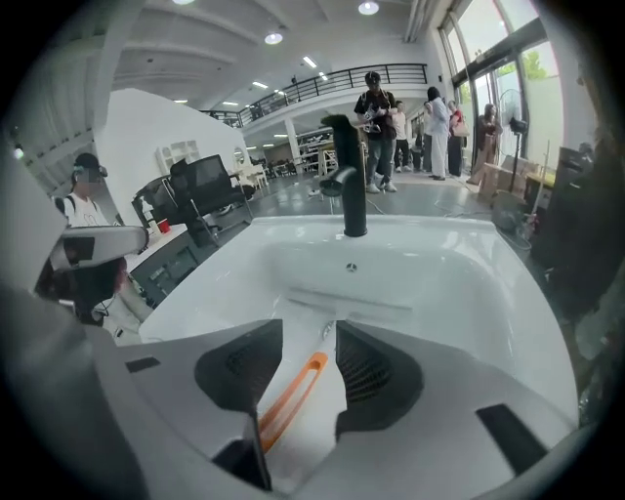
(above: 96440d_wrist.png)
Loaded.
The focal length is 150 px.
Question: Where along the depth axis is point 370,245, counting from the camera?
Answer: 0.25 m

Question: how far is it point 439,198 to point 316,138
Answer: 5.18 m

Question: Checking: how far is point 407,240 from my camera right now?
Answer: 0.23 m

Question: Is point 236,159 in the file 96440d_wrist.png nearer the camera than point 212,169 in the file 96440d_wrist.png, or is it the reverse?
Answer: Point 212,169 in the file 96440d_wrist.png

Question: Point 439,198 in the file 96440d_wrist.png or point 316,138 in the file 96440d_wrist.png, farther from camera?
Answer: Point 316,138 in the file 96440d_wrist.png

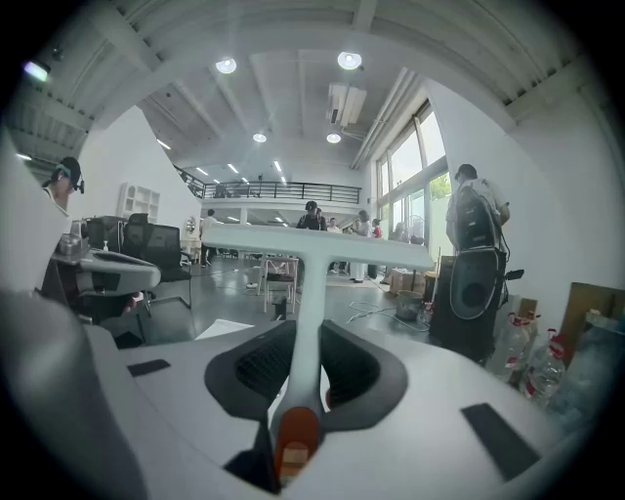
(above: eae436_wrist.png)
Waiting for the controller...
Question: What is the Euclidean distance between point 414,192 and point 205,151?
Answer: 8.45 m

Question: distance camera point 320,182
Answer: 6.05 m

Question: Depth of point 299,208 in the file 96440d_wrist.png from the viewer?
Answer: 2.00 m

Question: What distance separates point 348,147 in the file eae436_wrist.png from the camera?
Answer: 5.56 m

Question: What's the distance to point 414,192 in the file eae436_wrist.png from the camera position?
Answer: 3.11 m

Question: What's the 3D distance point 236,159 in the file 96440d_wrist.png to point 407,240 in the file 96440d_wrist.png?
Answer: 5.31 m

